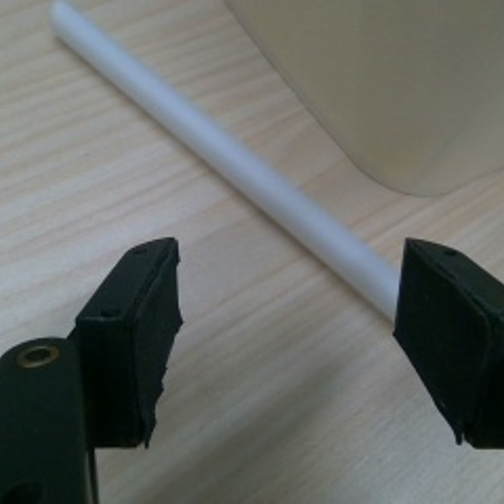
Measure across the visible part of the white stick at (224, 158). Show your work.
Actual size ≈ 1.0 cm
Edges: (216, 168), (238, 143)
Size in pixels = √((238 − 216)² + (168 − 143)²) = 33 px
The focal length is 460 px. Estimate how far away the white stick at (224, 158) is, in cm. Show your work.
Distance from the camera = focal length × actual size ÷ size in pixels = 460 × 1.0 ÷ 33 = 13.9 cm
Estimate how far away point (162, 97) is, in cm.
14.8
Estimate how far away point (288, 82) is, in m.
0.17
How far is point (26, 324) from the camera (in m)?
0.12
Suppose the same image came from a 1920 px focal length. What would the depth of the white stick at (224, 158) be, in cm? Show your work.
Distance from the camera = focal length × actual size ÷ size in pixels = 1920 × 1.0 ÷ 33 = 58.2 cm
